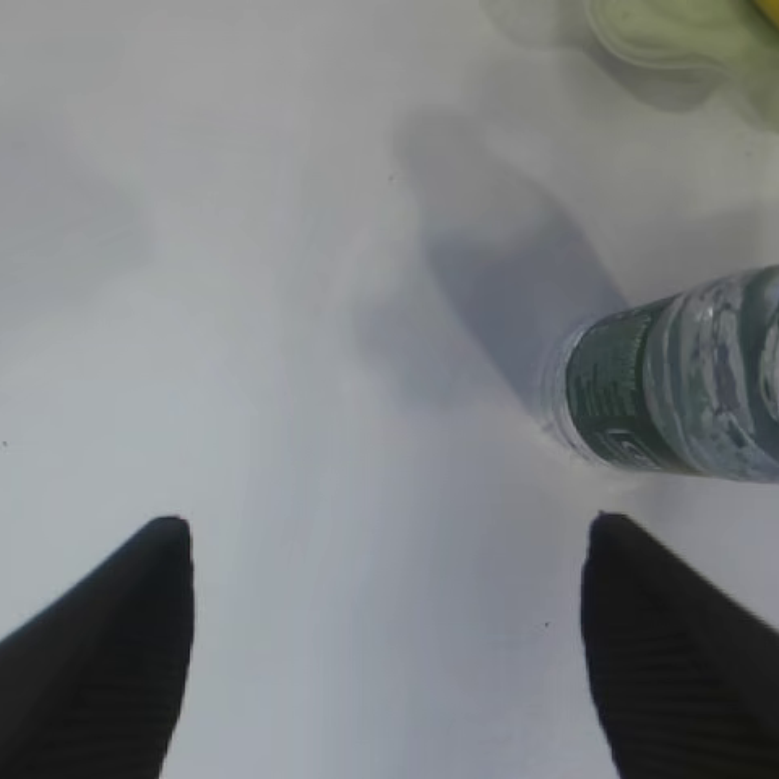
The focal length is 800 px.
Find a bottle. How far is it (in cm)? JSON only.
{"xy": [755, 377], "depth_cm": 19.1}
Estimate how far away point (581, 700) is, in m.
0.294
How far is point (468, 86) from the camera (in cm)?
30.8
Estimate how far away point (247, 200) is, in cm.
28.8
